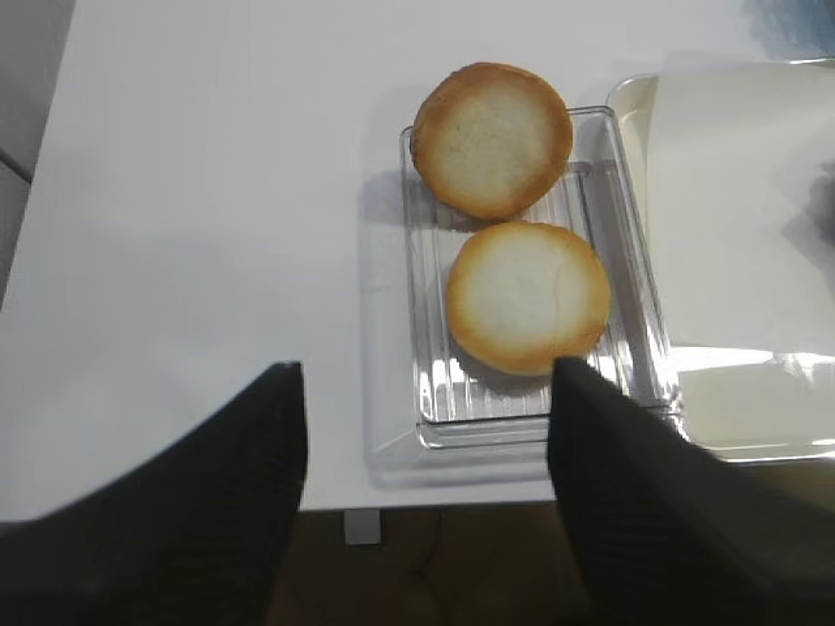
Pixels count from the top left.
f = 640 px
Let me know the depth of the top bun. Reply in plain English.
The distance between the lens and the top bun is 385 mm.
What vertical offset, in the gripper frame, lies between the top bun and the gripper's approach axis? Reply in plain English.
In the eye-in-hand camera, the up/down gap between the gripper's aim and the top bun is 14 mm up.
Where does the top bun sit, left or right, with respect to the gripper? Reply in plain English.
For alignment with the top bun, the direction of travel is right.
